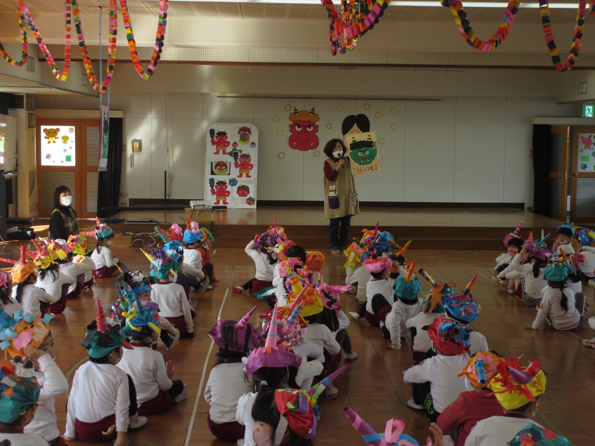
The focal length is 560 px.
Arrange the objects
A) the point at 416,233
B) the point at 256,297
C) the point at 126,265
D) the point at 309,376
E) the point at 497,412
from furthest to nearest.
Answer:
the point at 416,233, the point at 126,265, the point at 256,297, the point at 309,376, the point at 497,412

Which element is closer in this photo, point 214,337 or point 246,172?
point 214,337

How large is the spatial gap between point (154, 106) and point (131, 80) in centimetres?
70

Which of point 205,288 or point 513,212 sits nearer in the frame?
point 205,288

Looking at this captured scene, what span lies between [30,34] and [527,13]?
650 cm

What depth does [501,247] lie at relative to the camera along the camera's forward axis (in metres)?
9.38

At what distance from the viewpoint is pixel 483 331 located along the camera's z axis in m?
5.16

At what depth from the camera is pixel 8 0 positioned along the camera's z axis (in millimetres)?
6395

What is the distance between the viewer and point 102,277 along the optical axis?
696 centimetres

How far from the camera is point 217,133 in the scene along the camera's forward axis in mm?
12016

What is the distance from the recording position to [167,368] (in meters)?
3.78

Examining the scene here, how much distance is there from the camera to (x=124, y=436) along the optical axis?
2932mm

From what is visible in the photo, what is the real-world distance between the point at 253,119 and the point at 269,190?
1623 millimetres

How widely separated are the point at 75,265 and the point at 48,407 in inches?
135

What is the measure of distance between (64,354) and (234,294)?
7.29 feet

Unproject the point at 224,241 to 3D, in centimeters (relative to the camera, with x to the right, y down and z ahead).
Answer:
(-123, 30, 935)

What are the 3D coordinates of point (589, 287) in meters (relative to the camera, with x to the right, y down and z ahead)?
(3.62, 0.80, 6.89)

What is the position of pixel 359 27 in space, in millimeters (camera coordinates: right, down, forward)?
(385, -1218, 3455)

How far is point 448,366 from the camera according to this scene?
3137 mm

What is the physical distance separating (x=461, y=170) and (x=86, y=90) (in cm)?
819

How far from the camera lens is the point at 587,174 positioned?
1152 cm

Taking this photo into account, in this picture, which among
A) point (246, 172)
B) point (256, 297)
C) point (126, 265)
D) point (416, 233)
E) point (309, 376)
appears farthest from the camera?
point (246, 172)

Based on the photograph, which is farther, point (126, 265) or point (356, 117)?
point (356, 117)
